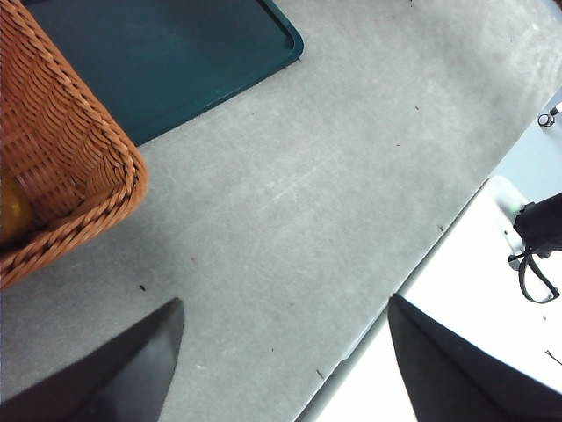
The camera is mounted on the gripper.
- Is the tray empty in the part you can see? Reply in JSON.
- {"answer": "yes"}
- From this vantage point, how far off is point 206,226?
- 13.2 inches
- So which is further, the basket at 70,176 or point 123,105?
- Point 123,105
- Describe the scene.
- A grey, speckled tabletop holds a brown woven basket at the left with a rounded orange-brown item inside, next to a dark teal tray. Two dark, blurry gripper fingers reach in from the bottom edge. Past the table's edge on the right are a white surface and a black object with a looped cable or strap.
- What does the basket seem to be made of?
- Woven wicker or a wicker-like material
- Could you estimate how far point 360,330 is from the camera?
- 14.2 inches
- Estimate the distance from the camera to point 87,120.
- 10.5 inches
